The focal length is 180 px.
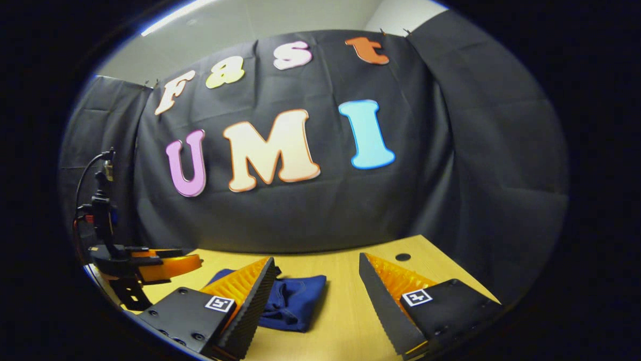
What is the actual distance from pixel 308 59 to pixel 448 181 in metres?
0.905

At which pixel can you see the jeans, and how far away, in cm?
(293, 302), 30.0 cm

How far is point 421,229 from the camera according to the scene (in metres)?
0.639

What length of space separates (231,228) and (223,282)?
670 millimetres

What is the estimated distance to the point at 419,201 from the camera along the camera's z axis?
0.641m

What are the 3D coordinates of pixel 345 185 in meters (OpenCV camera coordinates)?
(0.092, 0.019, 0.626)

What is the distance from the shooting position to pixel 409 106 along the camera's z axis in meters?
0.620

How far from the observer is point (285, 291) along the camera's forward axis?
0.360m

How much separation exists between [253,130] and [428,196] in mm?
805

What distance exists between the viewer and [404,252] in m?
0.519

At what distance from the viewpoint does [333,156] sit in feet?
2.055

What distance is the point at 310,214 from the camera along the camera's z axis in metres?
0.639

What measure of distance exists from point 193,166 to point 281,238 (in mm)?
544

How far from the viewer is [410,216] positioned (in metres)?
0.644

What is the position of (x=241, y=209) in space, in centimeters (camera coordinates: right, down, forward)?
(-32.5, 13.3, 63.8)
